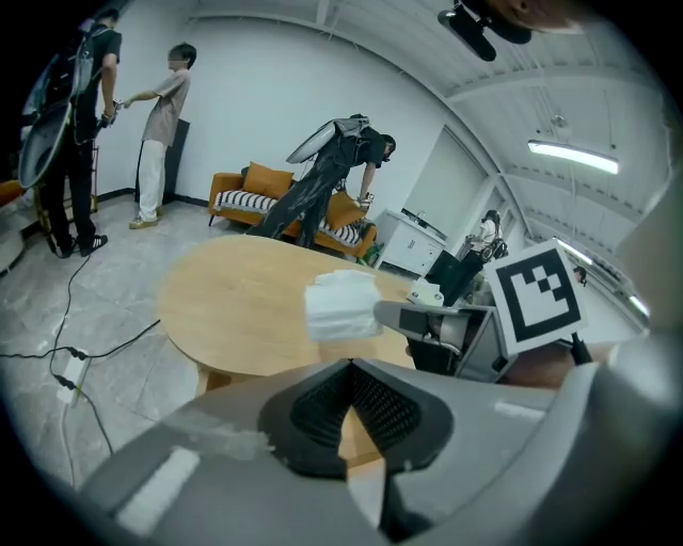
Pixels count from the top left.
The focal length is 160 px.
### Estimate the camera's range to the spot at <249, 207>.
around 124.3 cm

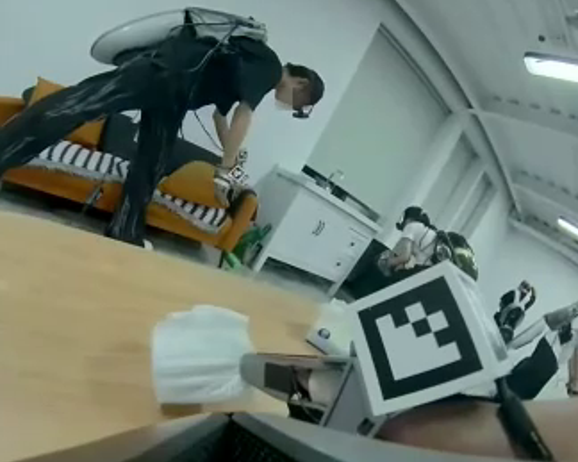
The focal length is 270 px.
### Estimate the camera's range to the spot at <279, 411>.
around 29.4 cm

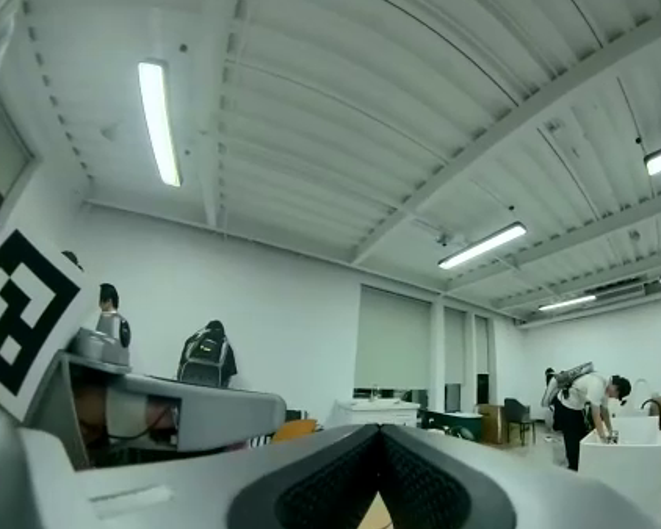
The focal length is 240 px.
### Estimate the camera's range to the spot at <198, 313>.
around 265.4 cm

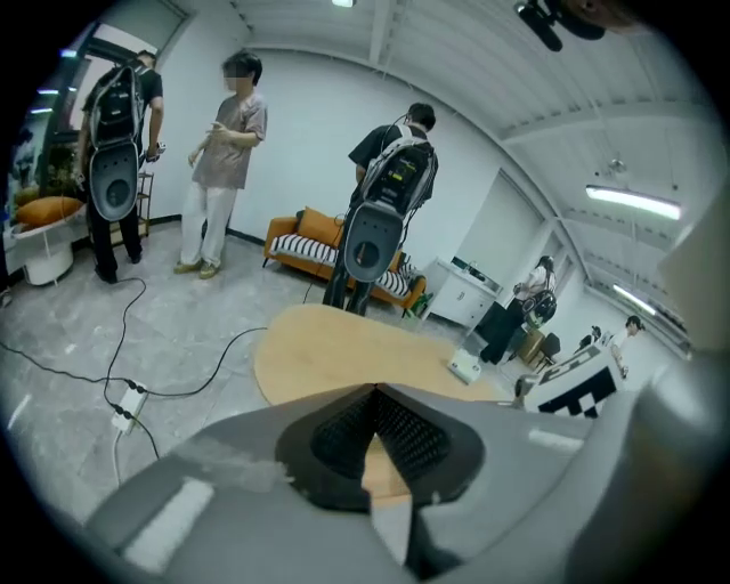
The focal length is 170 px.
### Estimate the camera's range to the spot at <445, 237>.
around 218.9 cm

